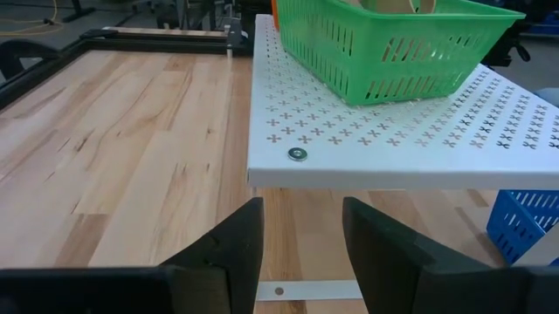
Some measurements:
1. Give me the depth of pixel (514, 174). (in inches)
I'd say 5.5 inches.
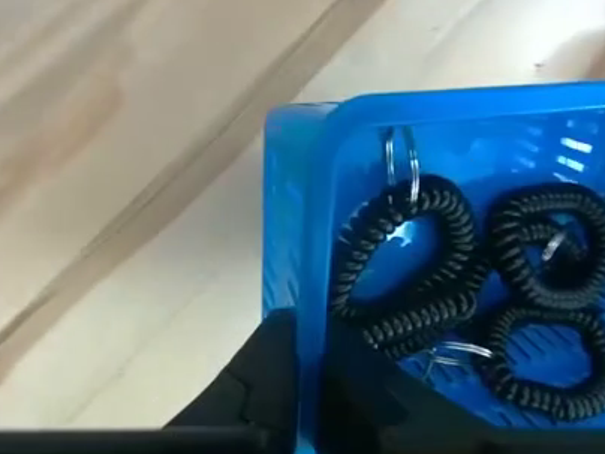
2. Give me the depth of pixel (433, 201). (in inches)
I'd say 5.7 inches.
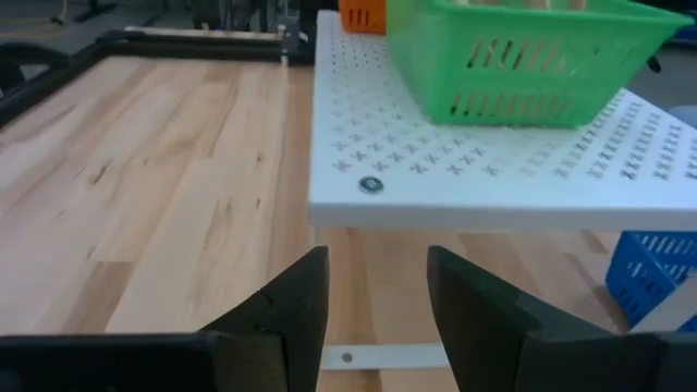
3. Give me the depth of pixel (117, 210). (in inches)
I'd say 12.3 inches.
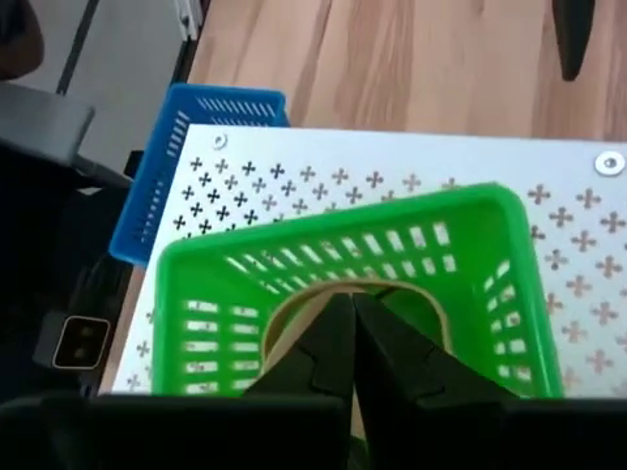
4. Give me the depth of pixel (574, 392). (in inches)
I'd say 5.5 inches.
